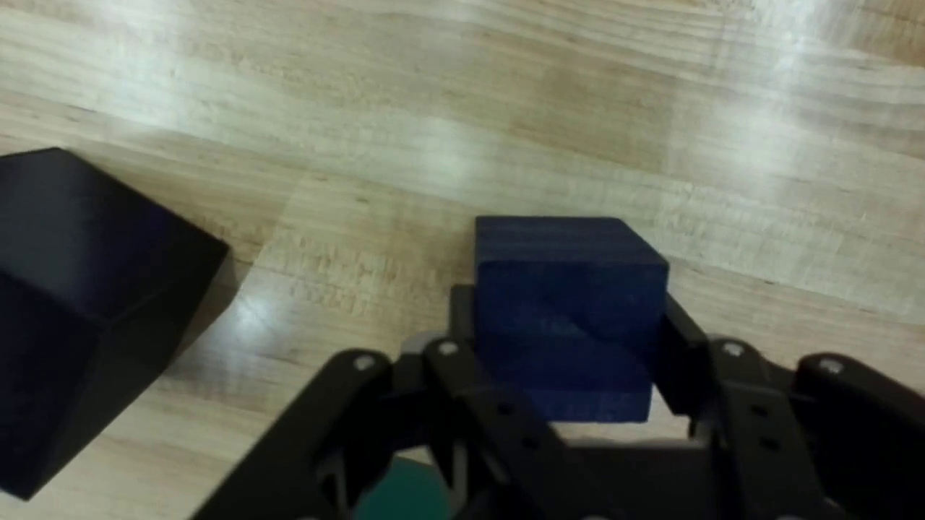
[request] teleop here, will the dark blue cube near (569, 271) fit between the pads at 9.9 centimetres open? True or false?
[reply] true
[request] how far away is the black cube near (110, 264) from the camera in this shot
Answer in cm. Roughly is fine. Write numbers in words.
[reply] fifteen centimetres
